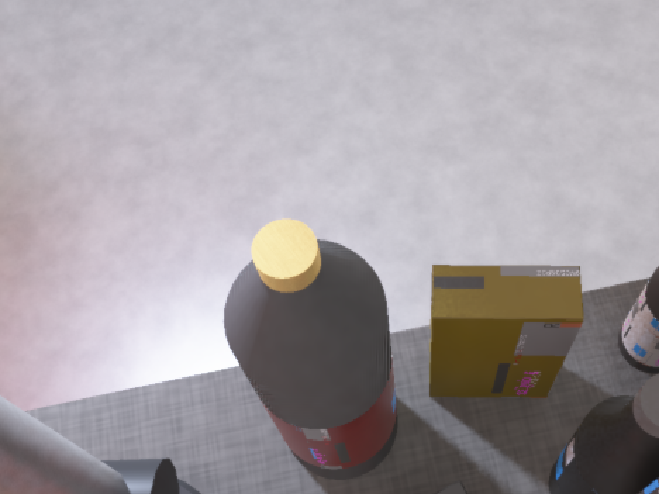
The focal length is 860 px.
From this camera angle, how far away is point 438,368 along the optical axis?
1.988 feet

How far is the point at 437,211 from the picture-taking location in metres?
1.626

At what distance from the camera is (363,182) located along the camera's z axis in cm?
166.9

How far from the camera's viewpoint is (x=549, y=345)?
55.4cm

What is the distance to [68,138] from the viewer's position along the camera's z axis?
5.831 ft

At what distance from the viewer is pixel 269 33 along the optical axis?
6.071 ft

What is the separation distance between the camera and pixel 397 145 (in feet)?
5.573
